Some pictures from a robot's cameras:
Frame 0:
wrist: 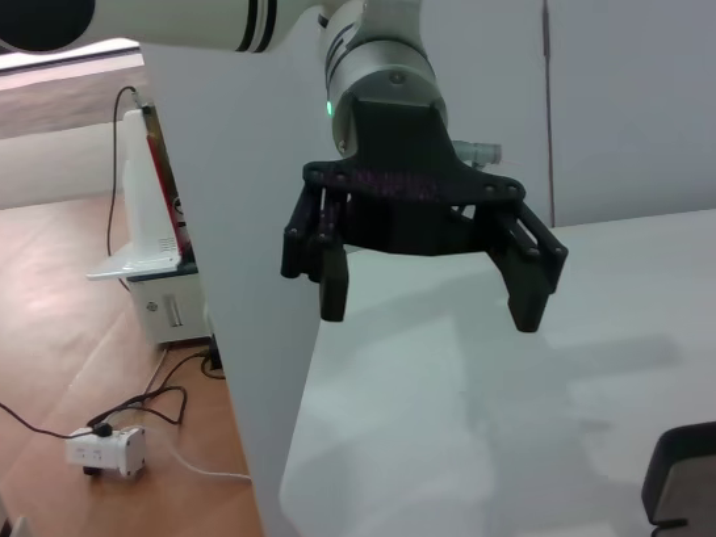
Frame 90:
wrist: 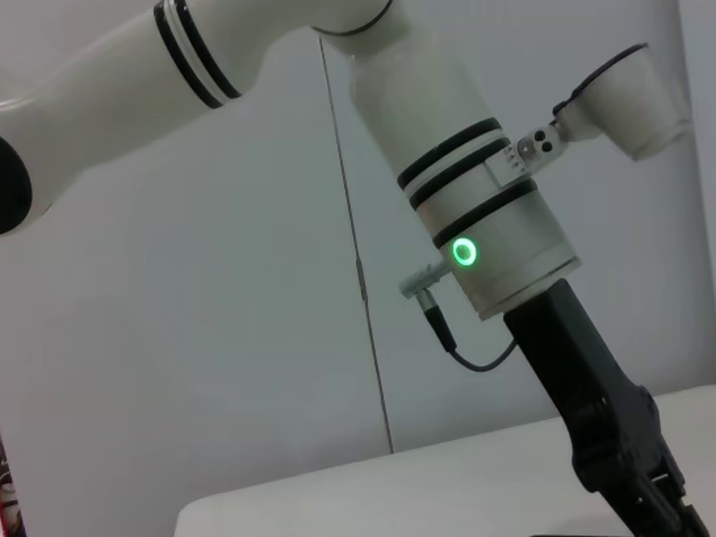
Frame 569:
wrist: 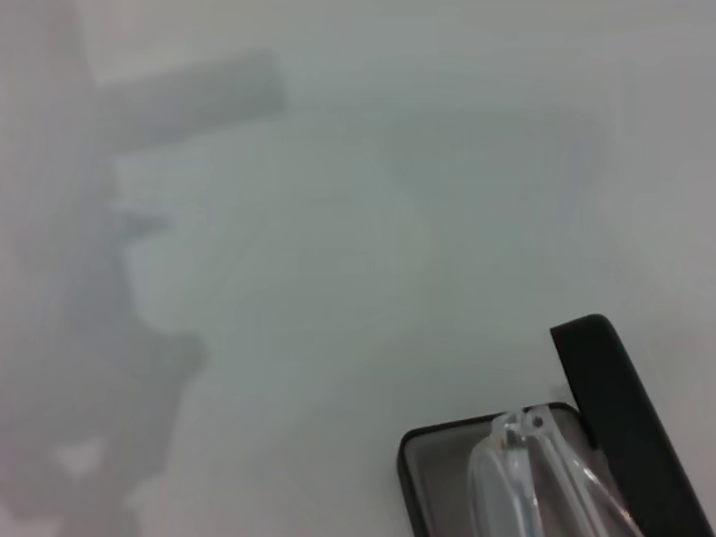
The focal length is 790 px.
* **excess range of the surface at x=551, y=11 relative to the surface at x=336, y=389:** 13.7 cm
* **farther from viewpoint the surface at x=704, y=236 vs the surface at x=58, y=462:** The surface at x=704, y=236
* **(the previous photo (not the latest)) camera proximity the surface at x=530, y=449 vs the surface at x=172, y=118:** The surface at x=172, y=118
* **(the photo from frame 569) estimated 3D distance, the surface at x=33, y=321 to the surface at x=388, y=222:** 14.9 cm
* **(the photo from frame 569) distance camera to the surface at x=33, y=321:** 31.0 cm
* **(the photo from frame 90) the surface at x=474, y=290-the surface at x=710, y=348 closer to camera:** The surface at x=474, y=290
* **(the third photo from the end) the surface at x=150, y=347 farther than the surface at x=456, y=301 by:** 169.7 cm
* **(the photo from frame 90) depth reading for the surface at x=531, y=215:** 39.1 cm
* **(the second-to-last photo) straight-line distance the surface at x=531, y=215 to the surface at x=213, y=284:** 47.3 cm
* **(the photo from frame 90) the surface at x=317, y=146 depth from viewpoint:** 80.0 cm
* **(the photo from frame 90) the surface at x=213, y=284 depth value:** 80.2 cm
